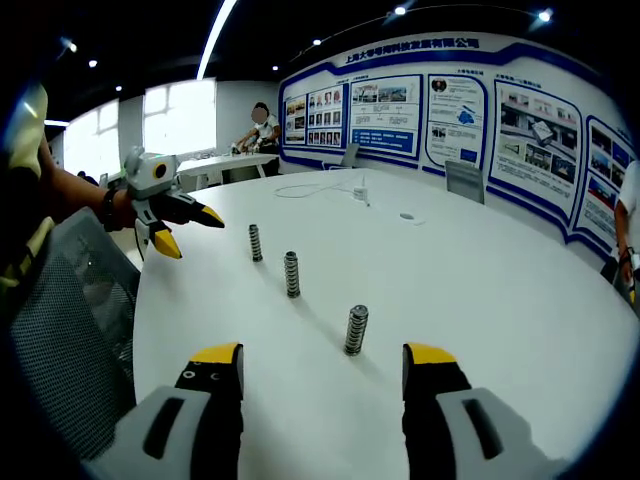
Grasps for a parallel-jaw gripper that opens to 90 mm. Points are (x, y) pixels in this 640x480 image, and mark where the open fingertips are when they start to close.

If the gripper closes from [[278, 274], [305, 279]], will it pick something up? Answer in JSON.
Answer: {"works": true}

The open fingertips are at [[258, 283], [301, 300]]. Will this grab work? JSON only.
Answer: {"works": false, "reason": "misses"}

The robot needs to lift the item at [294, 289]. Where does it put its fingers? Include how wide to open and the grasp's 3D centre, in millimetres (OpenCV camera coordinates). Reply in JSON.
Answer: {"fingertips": [[283, 283], [300, 270]], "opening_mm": 33, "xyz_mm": [-37, 34, 243]}

